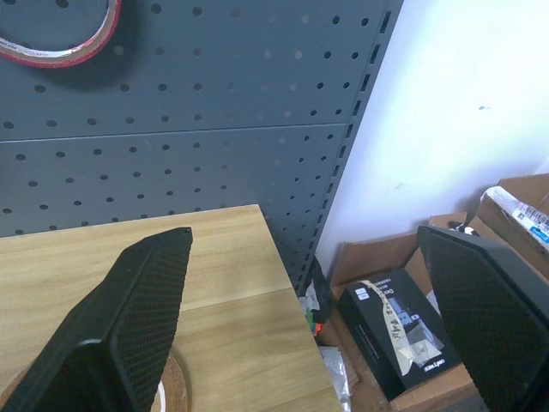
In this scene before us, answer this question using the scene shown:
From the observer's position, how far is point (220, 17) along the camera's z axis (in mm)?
212

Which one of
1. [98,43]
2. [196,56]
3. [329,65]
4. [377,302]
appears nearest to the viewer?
[98,43]

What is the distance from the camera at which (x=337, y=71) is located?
27.1 cm

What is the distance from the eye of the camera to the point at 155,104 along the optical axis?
239 millimetres

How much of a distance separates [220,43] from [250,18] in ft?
0.083

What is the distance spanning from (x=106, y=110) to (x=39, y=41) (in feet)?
0.177

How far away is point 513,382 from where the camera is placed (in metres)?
0.064

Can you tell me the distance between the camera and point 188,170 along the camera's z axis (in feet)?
0.960

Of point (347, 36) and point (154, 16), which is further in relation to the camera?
point (347, 36)

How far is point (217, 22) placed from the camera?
213 millimetres

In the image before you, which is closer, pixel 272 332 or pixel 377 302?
pixel 272 332

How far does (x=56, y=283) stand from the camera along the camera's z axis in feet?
0.826

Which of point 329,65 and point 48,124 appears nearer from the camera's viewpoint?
point 48,124

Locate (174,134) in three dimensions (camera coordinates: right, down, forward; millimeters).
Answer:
(-74, -56, 262)

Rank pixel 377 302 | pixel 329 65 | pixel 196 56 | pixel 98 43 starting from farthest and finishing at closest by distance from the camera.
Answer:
pixel 377 302
pixel 329 65
pixel 196 56
pixel 98 43

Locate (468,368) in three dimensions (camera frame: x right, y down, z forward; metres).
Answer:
(0.046, 0.038, 0.079)

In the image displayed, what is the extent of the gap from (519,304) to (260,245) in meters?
0.256

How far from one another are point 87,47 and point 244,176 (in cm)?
16.2

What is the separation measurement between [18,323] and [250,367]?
0.158m

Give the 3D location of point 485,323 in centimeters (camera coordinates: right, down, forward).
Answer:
(4.6, 2.5, 7.2)

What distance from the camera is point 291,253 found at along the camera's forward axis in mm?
469

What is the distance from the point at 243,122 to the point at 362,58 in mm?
108

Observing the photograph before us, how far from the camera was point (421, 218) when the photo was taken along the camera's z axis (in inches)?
30.03
